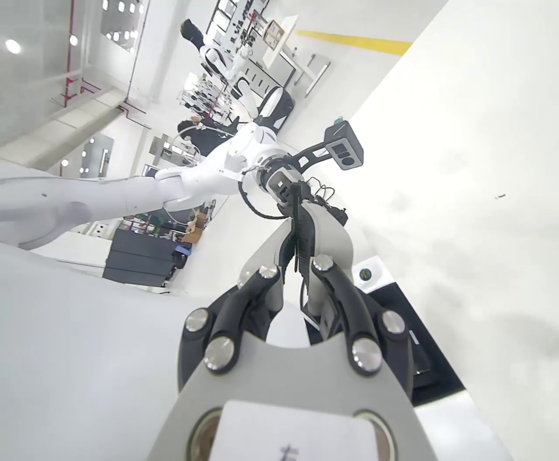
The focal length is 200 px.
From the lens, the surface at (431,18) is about 1.4 metres away.
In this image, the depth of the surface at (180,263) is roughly 4.6 metres.
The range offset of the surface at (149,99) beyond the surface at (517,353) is 5.3 metres.
